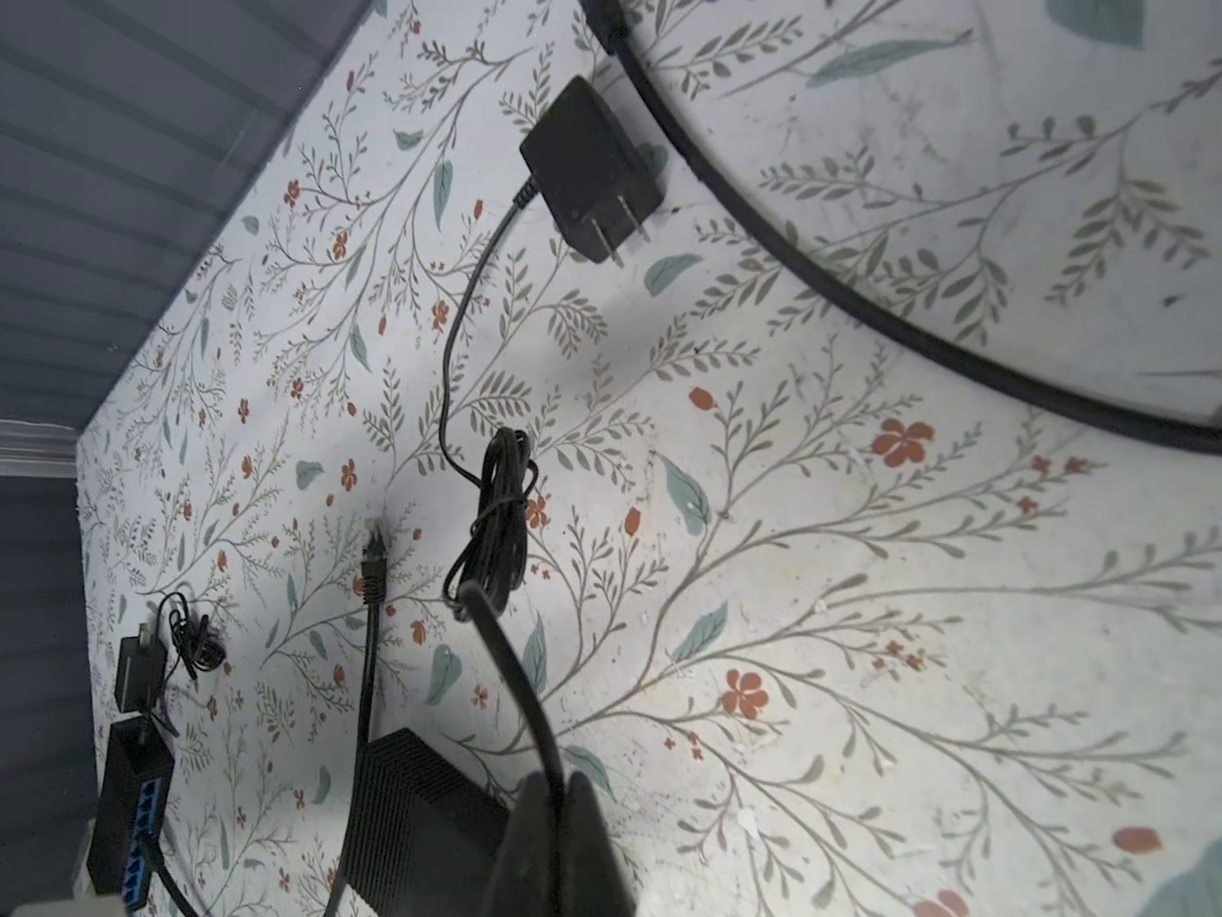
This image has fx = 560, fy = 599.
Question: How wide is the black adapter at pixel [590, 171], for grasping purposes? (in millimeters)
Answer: 36 mm.

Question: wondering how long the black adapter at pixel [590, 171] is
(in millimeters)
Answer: 55 mm.

